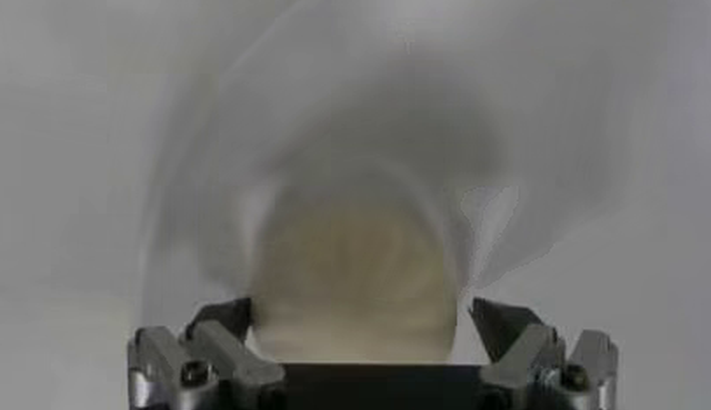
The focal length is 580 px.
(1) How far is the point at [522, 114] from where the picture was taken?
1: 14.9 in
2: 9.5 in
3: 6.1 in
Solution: 2
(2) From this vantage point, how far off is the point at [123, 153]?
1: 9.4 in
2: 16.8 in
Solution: 1
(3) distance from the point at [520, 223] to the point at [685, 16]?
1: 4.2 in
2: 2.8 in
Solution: 1
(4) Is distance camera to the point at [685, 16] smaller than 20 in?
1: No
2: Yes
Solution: 2
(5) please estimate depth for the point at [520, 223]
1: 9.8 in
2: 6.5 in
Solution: 1
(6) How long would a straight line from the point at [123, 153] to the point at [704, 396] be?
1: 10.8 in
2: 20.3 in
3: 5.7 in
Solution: 1
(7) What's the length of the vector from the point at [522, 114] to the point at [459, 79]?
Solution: 1.2 in
